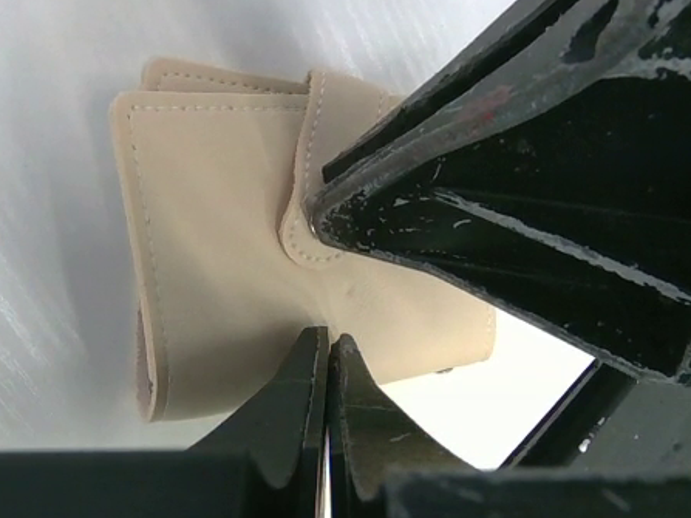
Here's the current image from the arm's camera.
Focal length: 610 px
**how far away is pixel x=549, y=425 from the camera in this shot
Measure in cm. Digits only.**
22.1

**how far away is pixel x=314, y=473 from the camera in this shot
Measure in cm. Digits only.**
7.4

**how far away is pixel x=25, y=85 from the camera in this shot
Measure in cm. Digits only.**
12.2

